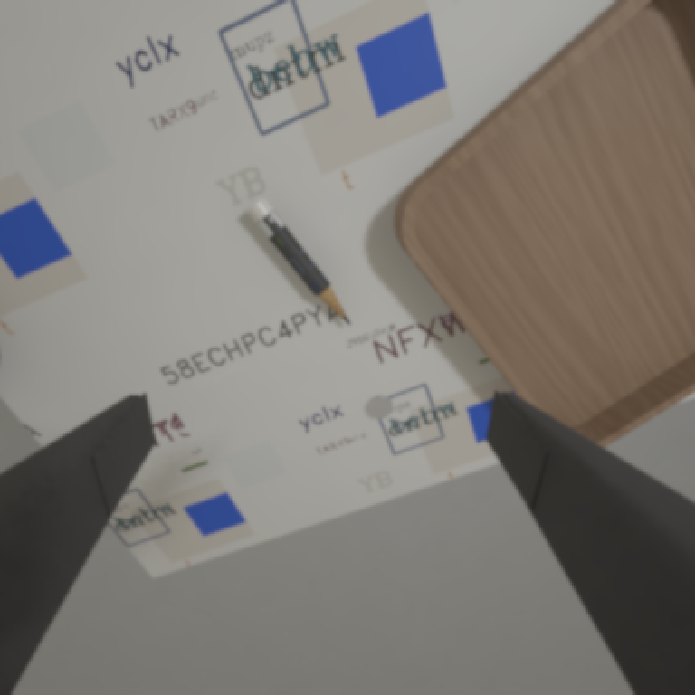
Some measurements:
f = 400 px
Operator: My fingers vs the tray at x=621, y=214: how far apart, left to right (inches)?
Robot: 7.6 inches right
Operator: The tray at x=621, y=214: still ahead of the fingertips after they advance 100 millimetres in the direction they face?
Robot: yes
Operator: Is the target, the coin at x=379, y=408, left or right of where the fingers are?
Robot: right
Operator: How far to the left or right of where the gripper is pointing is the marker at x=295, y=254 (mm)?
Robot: 15 millimetres left
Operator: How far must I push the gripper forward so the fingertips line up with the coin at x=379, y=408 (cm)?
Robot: 16.7 centimetres
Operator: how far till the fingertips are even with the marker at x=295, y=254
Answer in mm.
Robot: 155 millimetres
